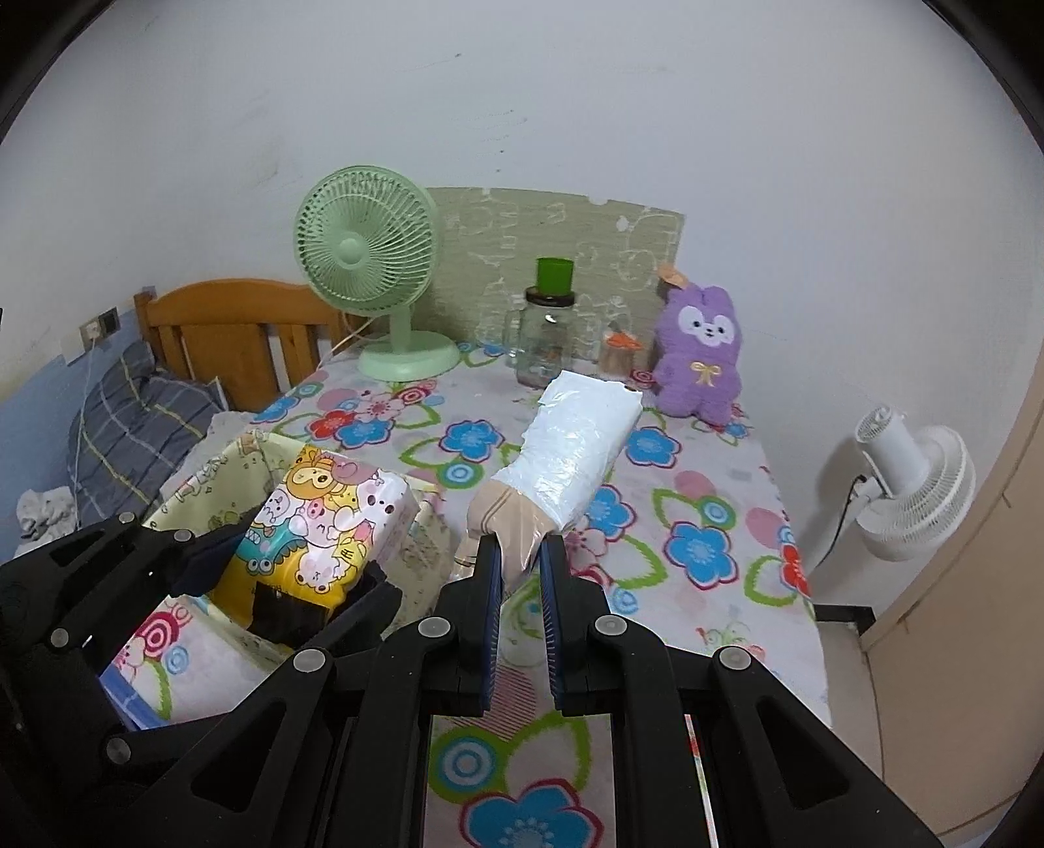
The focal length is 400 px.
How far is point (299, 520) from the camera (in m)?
0.121
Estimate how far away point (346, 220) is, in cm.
41.3
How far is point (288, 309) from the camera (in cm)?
72.9
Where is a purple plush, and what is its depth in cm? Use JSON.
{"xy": [697, 328], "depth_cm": 53.3}
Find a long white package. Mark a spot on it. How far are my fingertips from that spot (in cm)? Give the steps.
Where the fingertips would meet: at (522, 557), depth ≈ 12.9 cm
Long white package: at (581, 428), depth ≈ 14.2 cm
Forward = object depth − fingertip depth = 14.2 − 12.9 = 1.3 cm
Right of the fingertips ≈ 2.1 cm
Down from the fingertips ≈ -4.3 cm
Straight-line distance = √(forward² + right² + down²) = √(1.3² + 2.1² + (-4.3)²) = 5.0 cm
